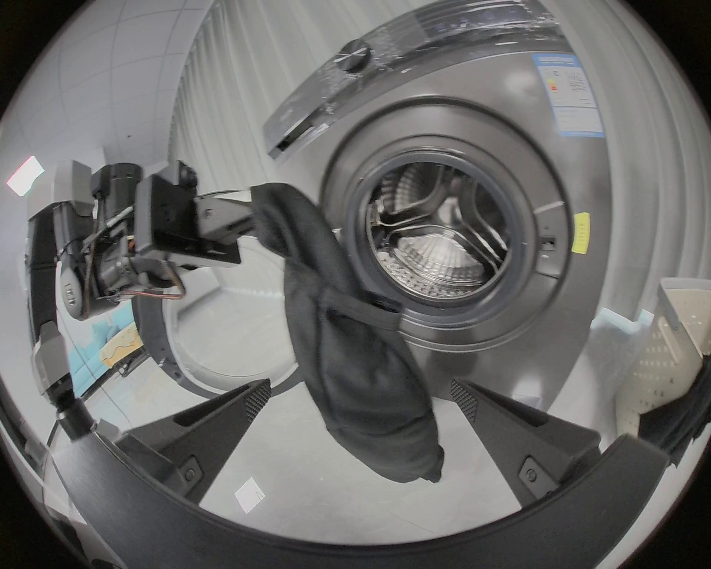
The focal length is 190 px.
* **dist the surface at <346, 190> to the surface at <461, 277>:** 45.0 cm
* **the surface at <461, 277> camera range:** 57.4 cm
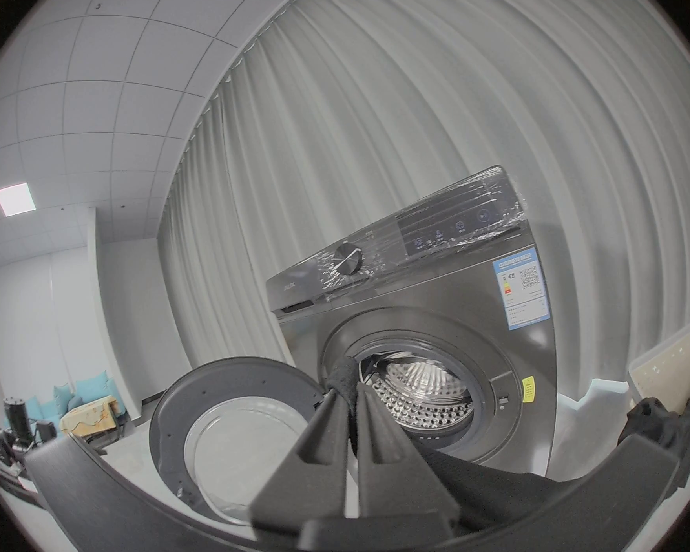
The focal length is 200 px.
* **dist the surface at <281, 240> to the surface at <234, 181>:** 66.8 cm
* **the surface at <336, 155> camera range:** 89.8 cm
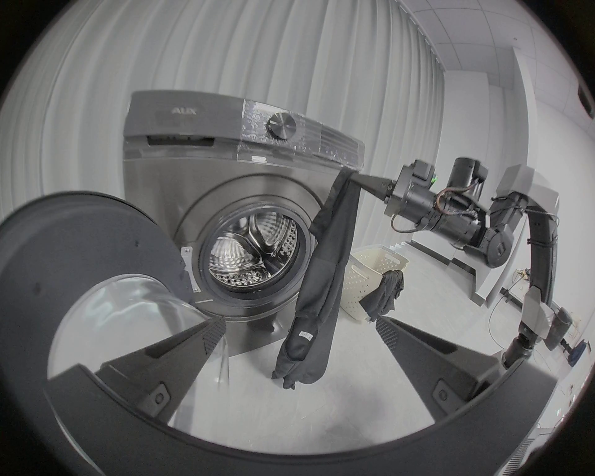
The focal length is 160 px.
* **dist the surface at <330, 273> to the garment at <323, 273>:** 1.3 cm
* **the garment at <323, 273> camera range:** 30.2 cm
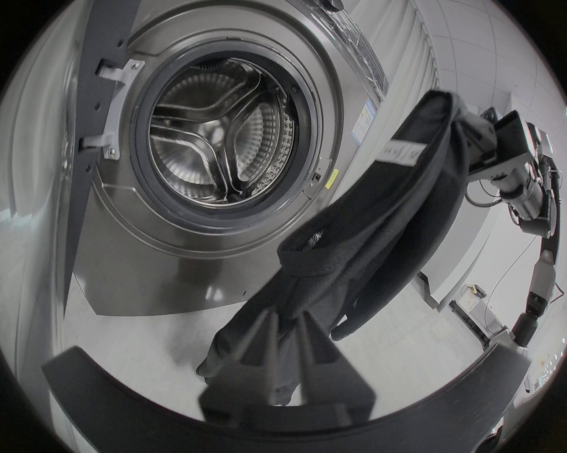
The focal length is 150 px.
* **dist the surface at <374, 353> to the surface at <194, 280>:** 77.2 cm
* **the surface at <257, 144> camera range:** 54.6 cm
